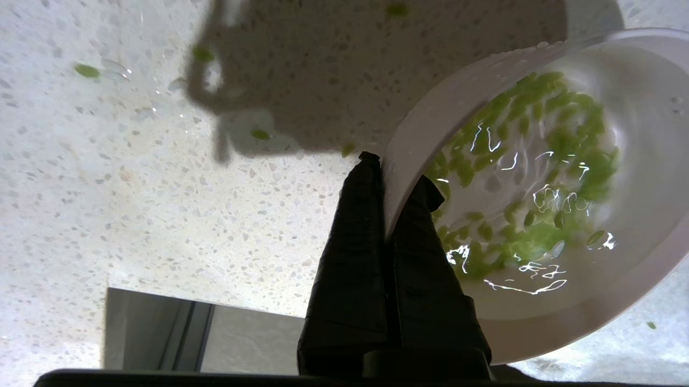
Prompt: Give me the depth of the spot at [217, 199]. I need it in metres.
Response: The camera sees the spot at [217, 199] at a depth of 0.164 m.

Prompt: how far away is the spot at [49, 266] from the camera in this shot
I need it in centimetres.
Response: The spot at [49, 266] is at a depth of 17.7 cm.

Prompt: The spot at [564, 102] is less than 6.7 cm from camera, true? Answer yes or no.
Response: no

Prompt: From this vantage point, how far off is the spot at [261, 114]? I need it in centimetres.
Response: The spot at [261, 114] is at a depth of 14.5 cm.

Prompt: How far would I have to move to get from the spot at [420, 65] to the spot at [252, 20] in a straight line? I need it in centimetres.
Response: The 3D distance between the spot at [420, 65] and the spot at [252, 20] comes to 6.7 cm.

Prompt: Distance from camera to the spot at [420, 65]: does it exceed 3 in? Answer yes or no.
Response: yes

